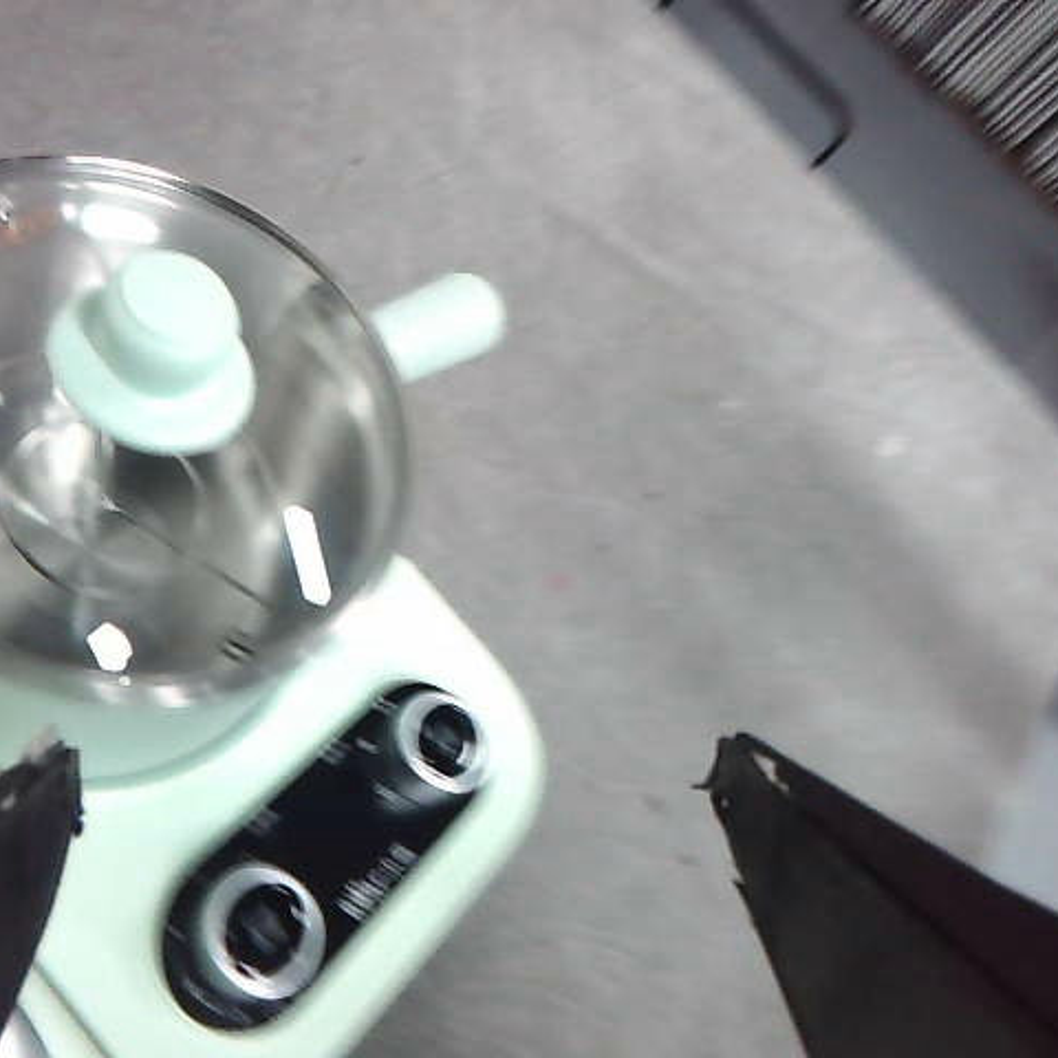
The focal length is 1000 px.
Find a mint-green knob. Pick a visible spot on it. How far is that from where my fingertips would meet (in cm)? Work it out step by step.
Where the fingertips would meet: at (408, 770), depth ≈ 12.3 cm
Mint-green knob: at (150, 362), depth ≈ 23.2 cm
Ahead = object depth − fingertip depth = 23.2 − 12.3 = 10.9 cm
Right of the fingertips ≈ -5.9 cm
Down from the fingertips ≈ -6.8 cm
Distance = √(ahead² + right² + down²) = √(10.9² + (-5.9)² + (-6.8)²) = 14.1 cm
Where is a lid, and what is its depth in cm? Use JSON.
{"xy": [102, 419], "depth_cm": 23.6}
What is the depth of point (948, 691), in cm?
56.0
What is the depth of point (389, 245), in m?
0.534
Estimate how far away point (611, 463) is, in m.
0.532
